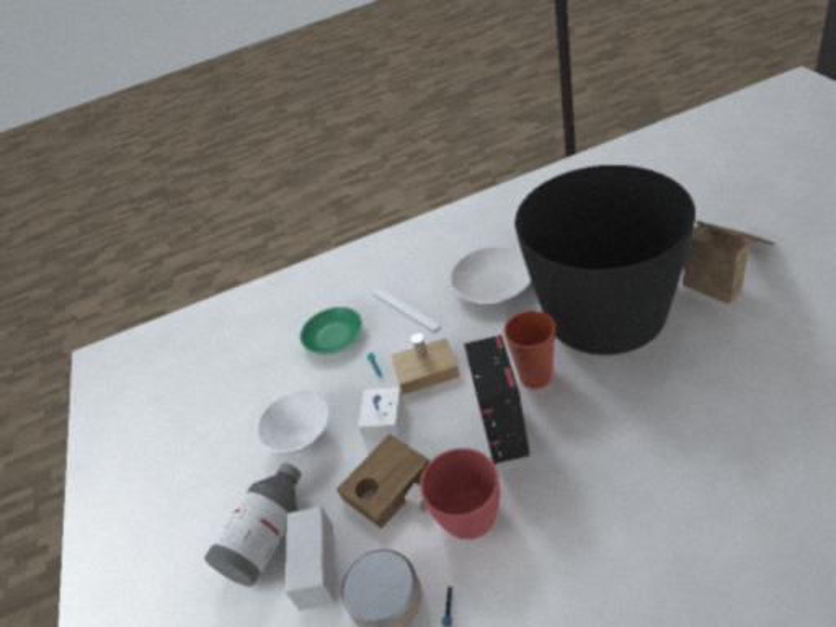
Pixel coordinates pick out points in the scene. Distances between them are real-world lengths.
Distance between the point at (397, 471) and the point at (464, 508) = 3.8 inches
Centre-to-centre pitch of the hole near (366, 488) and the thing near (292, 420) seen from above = 6.0 inches
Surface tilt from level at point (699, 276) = 90°
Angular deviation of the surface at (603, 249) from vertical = 10°
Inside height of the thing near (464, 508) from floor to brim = 2.7 inches
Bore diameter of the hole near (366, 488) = 1.2 inches
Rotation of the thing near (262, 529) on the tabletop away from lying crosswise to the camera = 66°
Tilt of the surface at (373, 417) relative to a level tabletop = 2°
